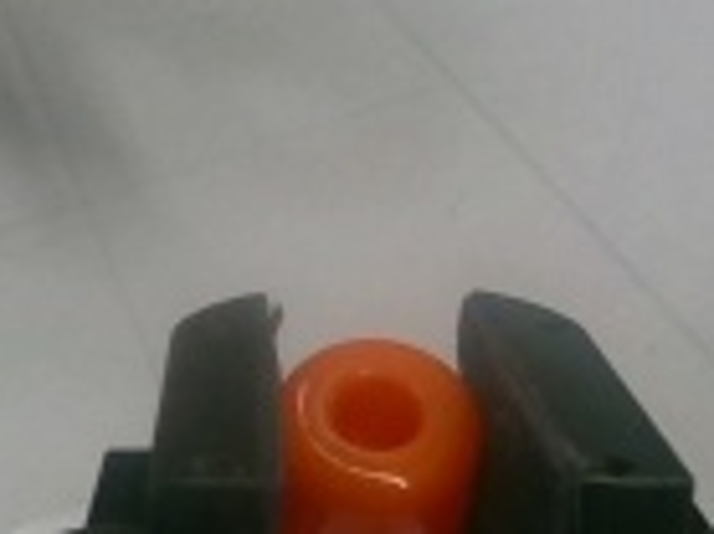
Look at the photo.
Camera-wise, the spot at pixel x=531, y=516 or the spot at pixel x=274, y=264, which is closer?
the spot at pixel x=531, y=516
Camera-wise, the spot at pixel x=536, y=12 or the knob handle near x=372, y=510, which is closer?
the knob handle near x=372, y=510
Camera-wise, the spot at pixel x=192, y=48 or the spot at pixel x=583, y=372, which is closer?
the spot at pixel x=583, y=372
how far apart the spot at pixel x=531, y=516 and the knob handle near x=372, y=510
0.014 m
If I'm looking through this camera, how far away is the spot at pixel x=511, y=361?
0.090 m
